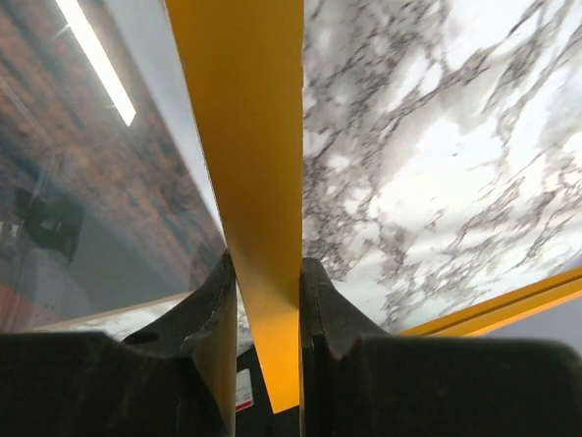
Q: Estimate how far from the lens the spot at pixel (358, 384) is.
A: 3.2 cm
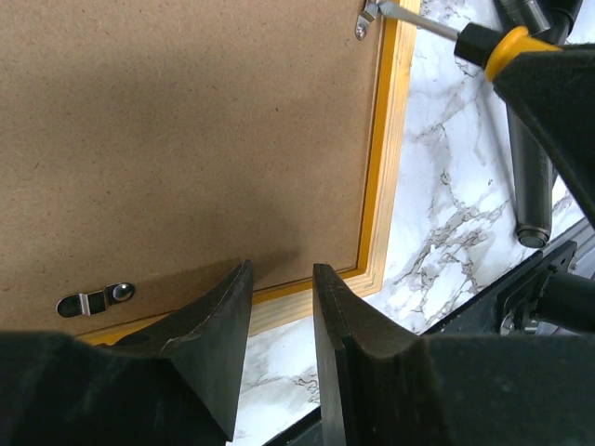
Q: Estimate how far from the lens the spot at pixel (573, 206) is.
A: 44.9 cm
